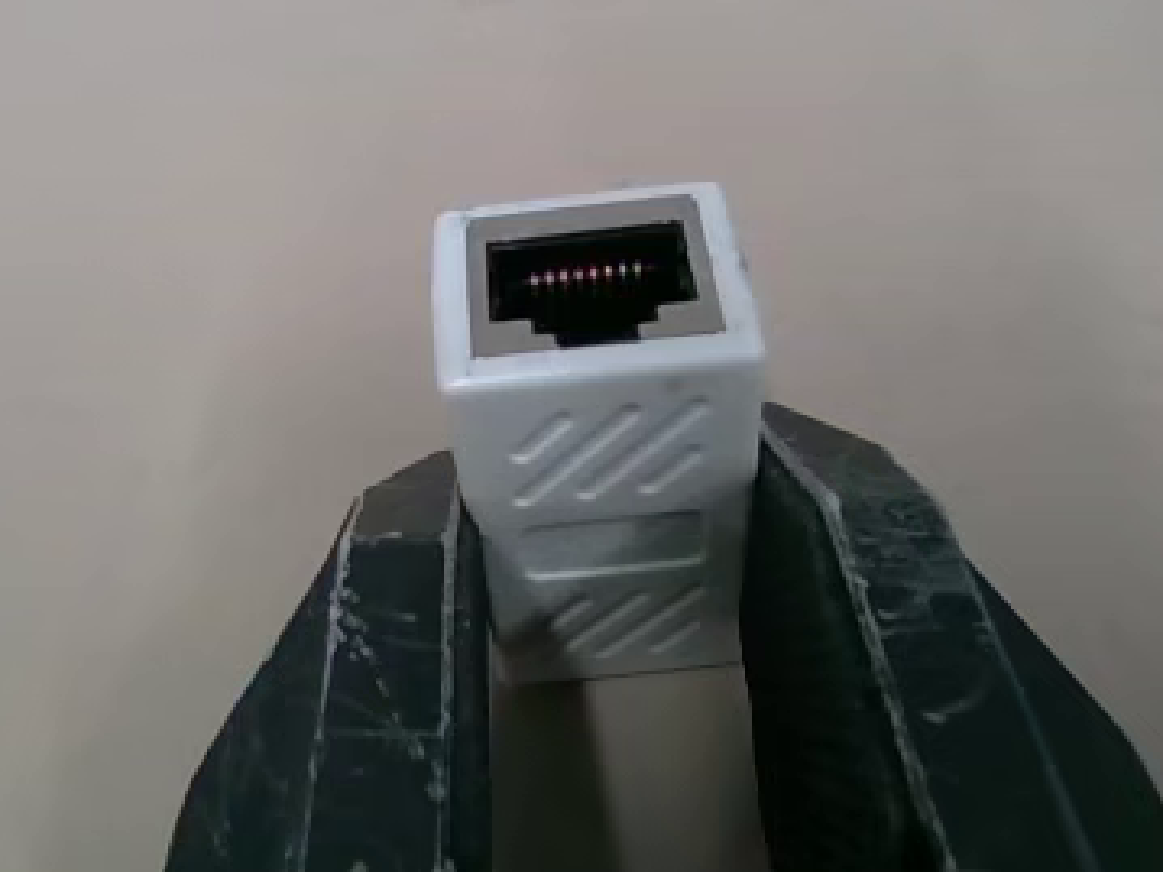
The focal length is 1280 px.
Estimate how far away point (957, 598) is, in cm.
6.8
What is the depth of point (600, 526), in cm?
8.7
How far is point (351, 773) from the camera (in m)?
0.062
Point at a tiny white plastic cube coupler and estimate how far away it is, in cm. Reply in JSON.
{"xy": [600, 429], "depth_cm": 8.2}
